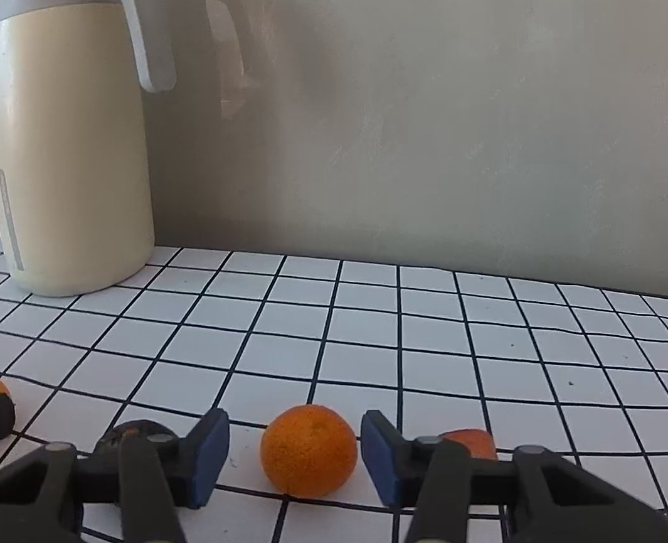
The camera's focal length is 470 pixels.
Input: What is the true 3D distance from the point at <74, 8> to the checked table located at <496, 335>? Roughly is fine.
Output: 37 centimeters
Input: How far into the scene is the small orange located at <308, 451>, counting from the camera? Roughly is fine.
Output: 17 centimeters
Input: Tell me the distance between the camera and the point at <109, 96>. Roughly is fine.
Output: 29 centimeters
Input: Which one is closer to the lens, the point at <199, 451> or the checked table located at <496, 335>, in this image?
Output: The point at <199, 451>
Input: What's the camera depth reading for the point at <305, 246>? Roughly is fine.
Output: 43 centimeters
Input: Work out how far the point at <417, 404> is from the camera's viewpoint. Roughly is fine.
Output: 24 centimeters
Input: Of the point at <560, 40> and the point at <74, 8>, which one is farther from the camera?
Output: The point at <560, 40>
